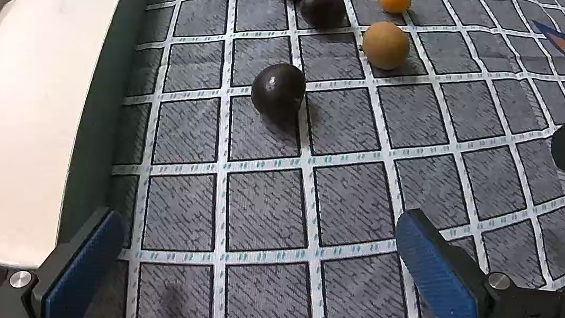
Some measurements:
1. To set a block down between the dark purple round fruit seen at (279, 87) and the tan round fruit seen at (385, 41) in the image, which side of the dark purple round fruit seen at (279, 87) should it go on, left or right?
right
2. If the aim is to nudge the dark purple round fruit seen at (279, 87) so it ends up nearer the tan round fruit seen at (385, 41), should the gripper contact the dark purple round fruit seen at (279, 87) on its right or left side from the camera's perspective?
left
